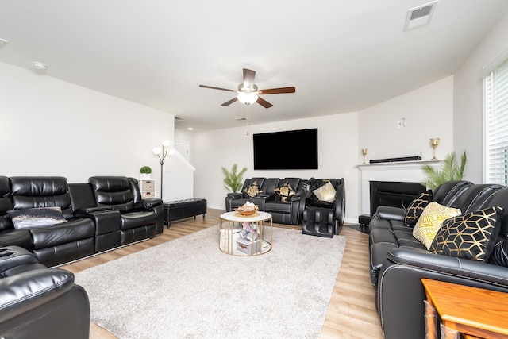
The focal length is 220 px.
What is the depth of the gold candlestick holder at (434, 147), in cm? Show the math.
Edges: (434, 137), (434, 159)
True size ≈ 35.7 cm
Size in the image = 159 - 137 = 22 px
Distance = focal length · true size / size in the image = 220 · 35.7 / 22 = 357.0 cm
